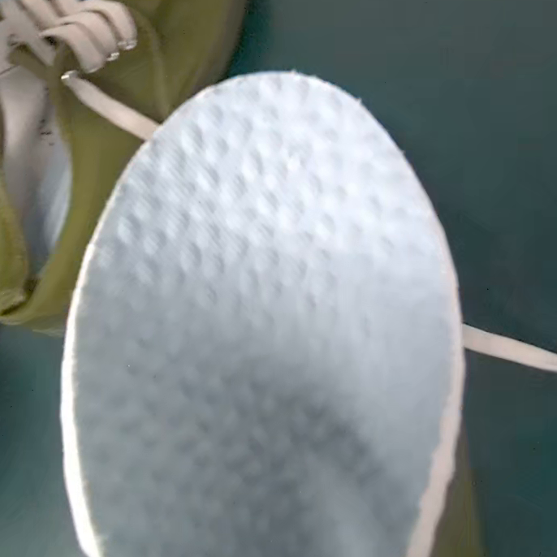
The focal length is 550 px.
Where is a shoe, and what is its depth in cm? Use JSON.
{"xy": [97, 65], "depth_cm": 28.6}
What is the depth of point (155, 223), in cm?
8.1
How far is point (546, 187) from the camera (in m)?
0.27
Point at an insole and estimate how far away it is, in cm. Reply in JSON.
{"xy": [260, 217], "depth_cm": 8.1}
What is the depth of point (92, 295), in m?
0.08
